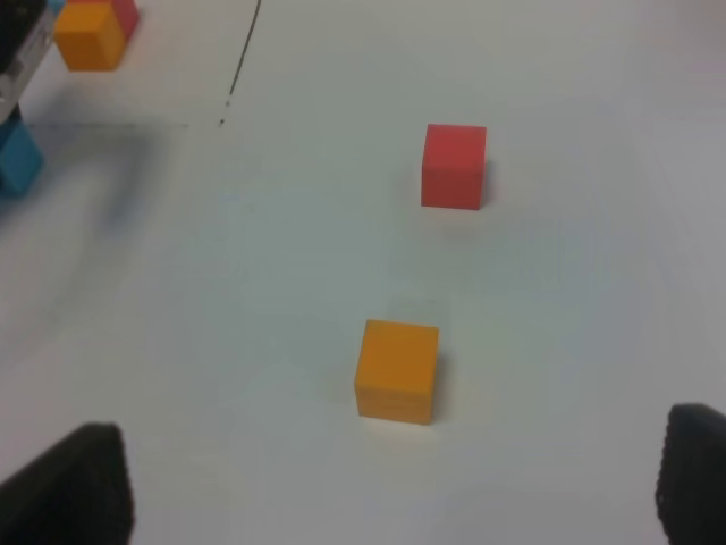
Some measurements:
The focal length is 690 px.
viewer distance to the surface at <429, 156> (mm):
451
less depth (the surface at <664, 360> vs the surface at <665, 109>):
surface at <664, 360>
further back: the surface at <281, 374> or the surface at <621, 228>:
surface at <621, 228>
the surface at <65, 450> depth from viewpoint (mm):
104
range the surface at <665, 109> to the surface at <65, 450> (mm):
537
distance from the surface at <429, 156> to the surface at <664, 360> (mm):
188
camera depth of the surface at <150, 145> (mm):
513
